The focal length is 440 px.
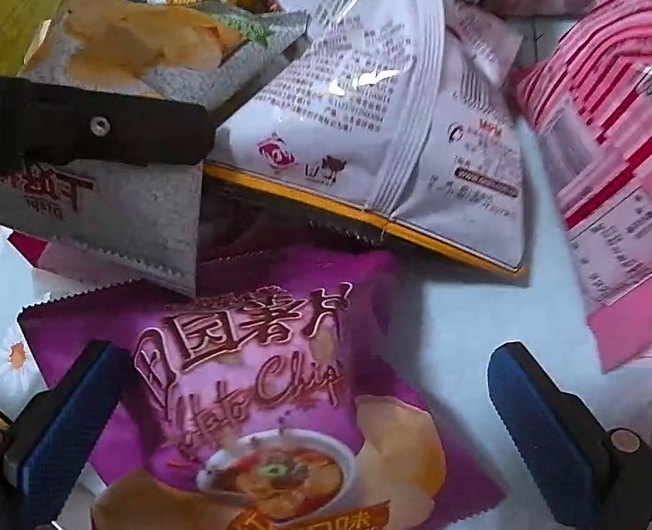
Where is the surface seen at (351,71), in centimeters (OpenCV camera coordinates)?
(0.8, -5.4, 11.4)

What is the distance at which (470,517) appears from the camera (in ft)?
0.42

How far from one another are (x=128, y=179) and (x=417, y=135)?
76 millimetres

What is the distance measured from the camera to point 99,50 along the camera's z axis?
0.10 meters

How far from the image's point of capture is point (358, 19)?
0.391ft

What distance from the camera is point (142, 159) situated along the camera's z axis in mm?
99

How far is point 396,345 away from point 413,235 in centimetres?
4.7

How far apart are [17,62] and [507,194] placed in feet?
1.02

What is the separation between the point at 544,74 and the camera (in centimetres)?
11.5

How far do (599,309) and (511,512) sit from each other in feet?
0.24

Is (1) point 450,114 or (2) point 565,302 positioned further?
(2) point 565,302

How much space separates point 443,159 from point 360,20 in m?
0.05

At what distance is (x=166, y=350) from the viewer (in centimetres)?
10.5

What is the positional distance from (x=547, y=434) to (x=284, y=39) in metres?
0.13

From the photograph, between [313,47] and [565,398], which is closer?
[565,398]

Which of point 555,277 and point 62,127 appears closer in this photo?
point 62,127

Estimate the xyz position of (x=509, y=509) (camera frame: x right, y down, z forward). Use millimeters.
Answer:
(63, 85, 124)

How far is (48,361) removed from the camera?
111mm

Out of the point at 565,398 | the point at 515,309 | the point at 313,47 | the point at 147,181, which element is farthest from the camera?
the point at 515,309

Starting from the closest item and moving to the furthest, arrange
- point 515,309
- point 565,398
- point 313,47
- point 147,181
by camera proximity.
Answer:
point 565,398
point 147,181
point 313,47
point 515,309

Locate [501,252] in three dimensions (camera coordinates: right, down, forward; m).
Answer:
(0.057, -0.003, 0.135)

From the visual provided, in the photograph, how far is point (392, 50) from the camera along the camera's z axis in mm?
111

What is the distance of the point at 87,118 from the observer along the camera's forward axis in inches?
3.47
